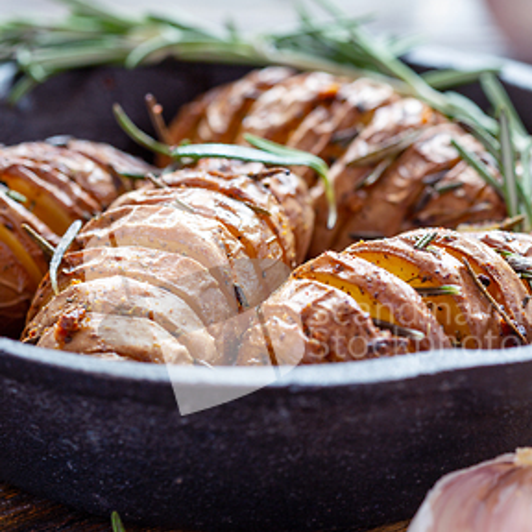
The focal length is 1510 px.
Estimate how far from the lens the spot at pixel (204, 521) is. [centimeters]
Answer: 34.0 centimeters
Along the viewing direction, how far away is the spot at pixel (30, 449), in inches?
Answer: 13.3 inches
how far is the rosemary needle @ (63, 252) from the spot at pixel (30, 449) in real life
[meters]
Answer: 0.050 meters
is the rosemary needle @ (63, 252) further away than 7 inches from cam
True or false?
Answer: true
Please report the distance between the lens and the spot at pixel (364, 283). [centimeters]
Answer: 33.0 centimeters
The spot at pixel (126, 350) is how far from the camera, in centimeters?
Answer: 32.5 centimeters
